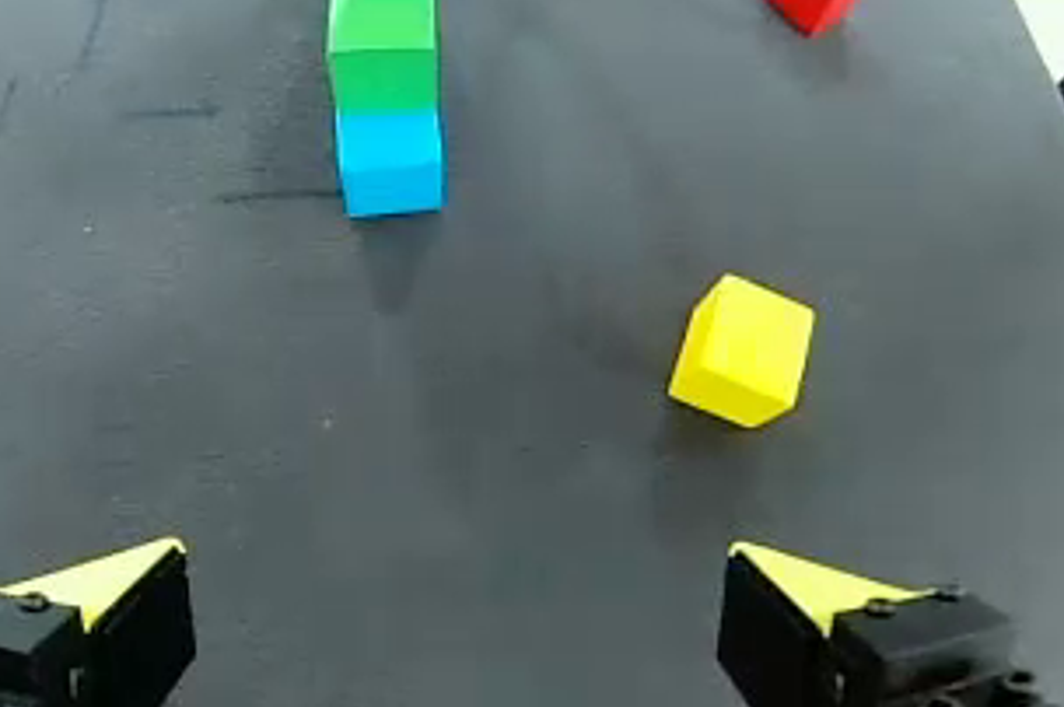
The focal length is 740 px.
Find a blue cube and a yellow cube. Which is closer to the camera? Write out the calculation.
Blue cube: pixel (386, 148), depth ≈ 21.3 cm
Yellow cube: pixel (743, 358), depth ≈ 19.2 cm
Compare the depths: 19.2 < 21.3
Closer to the camera: yellow cube
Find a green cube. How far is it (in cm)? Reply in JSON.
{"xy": [376, 8], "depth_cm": 19.6}
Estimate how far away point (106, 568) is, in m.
0.09
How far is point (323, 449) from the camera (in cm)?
20.9
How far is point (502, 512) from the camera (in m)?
0.20
